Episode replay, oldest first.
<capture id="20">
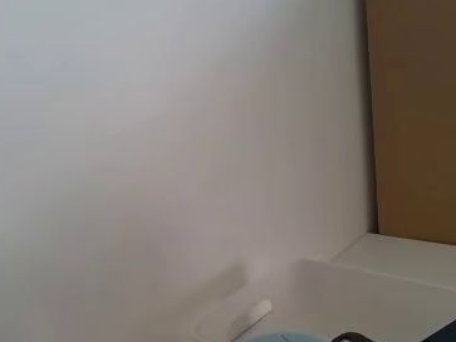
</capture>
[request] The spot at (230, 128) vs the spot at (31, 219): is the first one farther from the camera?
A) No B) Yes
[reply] B)
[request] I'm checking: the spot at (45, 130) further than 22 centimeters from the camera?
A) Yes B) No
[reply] A)
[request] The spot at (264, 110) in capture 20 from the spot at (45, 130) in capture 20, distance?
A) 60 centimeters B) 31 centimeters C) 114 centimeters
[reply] B)
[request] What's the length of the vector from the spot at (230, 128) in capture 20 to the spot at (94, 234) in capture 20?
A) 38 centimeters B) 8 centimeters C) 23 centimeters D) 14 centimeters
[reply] C)
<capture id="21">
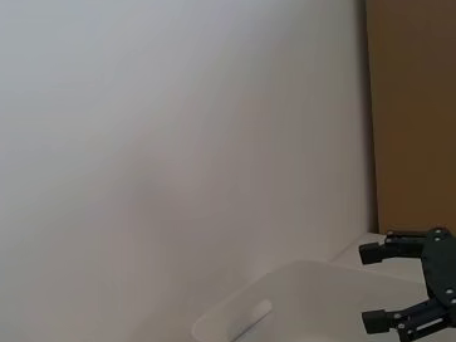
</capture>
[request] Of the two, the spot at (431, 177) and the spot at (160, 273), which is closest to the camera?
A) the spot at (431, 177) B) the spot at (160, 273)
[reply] B)
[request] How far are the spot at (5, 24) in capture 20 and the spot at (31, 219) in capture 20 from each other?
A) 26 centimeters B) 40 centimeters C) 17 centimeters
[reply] C)
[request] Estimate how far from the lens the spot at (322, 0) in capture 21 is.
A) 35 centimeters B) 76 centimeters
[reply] B)
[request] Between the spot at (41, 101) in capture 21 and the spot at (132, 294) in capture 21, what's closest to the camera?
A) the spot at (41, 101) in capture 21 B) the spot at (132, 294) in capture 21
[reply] A)
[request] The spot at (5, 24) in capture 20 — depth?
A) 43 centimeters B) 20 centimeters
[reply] A)
